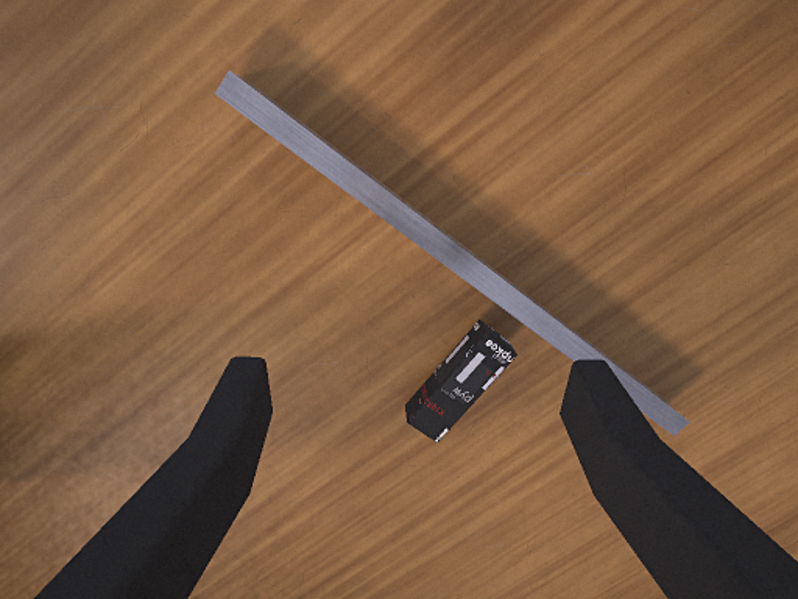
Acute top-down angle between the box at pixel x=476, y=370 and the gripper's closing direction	53 deg
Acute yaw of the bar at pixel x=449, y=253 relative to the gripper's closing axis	36 deg
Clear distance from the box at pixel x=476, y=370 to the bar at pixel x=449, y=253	1.4 centimetres
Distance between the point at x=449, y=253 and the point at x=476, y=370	6.0 centimetres
